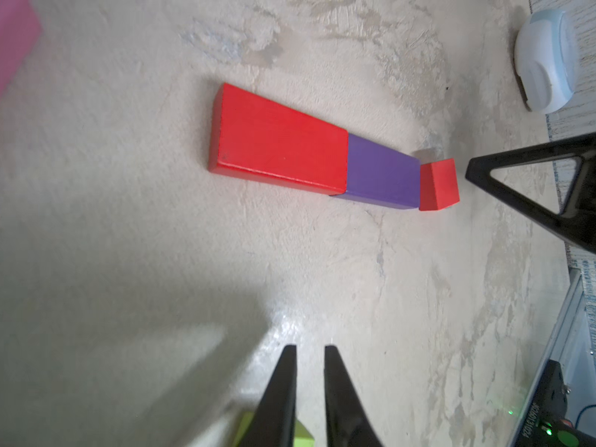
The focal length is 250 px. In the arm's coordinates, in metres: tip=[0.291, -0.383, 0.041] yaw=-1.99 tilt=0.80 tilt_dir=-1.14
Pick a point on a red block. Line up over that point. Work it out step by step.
Red block: at (272, 145)
Going straight down, the gripper lands at: (289, 341)
Error right in the image: about -0.016 m
Error up in the image: about 0.077 m
Image right, in the arm's axes = (cos(yaw), sin(yaw)) = (cos(-1.99), sin(-1.99)) = (-0.407, -0.913)
Image up, in the arm's axes = (-sin(yaw), cos(yaw)) = (0.913, -0.407)
Move = error right * image right + error up * image up = -0.016 * (-0.407, -0.913) + 0.077 * (0.913, -0.407) = (0.077, -0.017) m
Goal = tip + move = (0.291, -0.383) + (0.077, -0.017) = (0.368, -0.400) m
Distance to move = sqrt(0.077^2 + (-0.017)^2) = 0.079 m
Lined up before moving (within 0.02 m)? 0.079 >= 0.02, so no
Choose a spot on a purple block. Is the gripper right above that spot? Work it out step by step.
Purple block: at (383, 173)
Going straight down, the gripper lands at: (289, 341)
Error right in the image: about 0.052 m
Error up in the image: about 0.077 m
Image right, in the arm's axes = (cos(yaw), sin(yaw)) = (cos(-1.99), sin(-1.99)) = (-0.407, -0.913)
Image up, in the arm's axes = (-sin(yaw), cos(yaw)) = (0.913, -0.407)
Move = error right * image right + error up * image up = 0.052 * (-0.407, -0.913) + 0.077 * (0.913, -0.407) = (0.049, -0.079) m
Goal = tip + move = (0.291, -0.383) + (0.049, -0.079) = (0.340, -0.462) m
Distance to move = sqrt(0.049^2 + (-0.079)^2) = 0.093 m
Lined up (within 0.02 m)? 0.093 >= 0.02, so no
